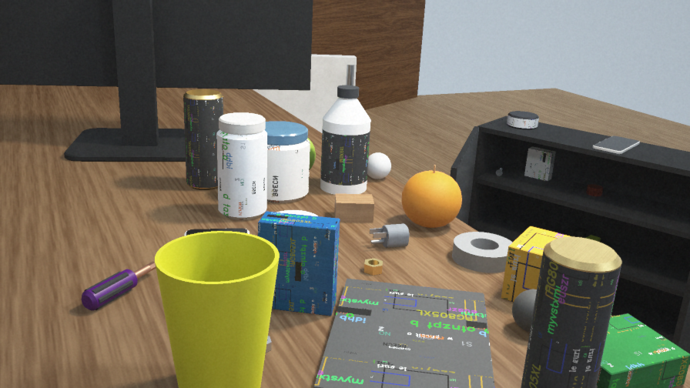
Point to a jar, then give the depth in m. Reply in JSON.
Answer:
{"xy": [287, 162], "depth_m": 0.881}

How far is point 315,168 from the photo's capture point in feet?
3.46

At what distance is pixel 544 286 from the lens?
47.6 centimetres

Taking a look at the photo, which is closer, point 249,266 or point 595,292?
point 595,292

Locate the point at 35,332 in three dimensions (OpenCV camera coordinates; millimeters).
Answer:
(-269, 120, 582)

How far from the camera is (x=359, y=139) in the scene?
0.92m

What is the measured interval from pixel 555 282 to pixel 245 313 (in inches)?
8.52

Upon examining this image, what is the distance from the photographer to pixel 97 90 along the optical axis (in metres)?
1.52

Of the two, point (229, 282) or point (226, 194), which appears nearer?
point (229, 282)

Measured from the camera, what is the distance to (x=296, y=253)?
61.4 centimetres

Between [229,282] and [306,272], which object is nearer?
[229,282]

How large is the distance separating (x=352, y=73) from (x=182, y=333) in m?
2.00

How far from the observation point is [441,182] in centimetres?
81.7

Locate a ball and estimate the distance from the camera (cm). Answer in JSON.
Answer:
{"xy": [378, 165], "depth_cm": 99.5}

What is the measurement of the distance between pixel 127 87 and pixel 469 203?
1121mm

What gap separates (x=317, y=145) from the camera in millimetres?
1176

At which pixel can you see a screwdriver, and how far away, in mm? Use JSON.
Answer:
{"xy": [113, 287], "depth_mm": 630}

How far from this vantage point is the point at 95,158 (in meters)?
1.03

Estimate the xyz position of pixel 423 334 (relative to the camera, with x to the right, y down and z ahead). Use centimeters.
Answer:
(6.9, 12.4, 59.2)

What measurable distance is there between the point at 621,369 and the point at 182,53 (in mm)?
815
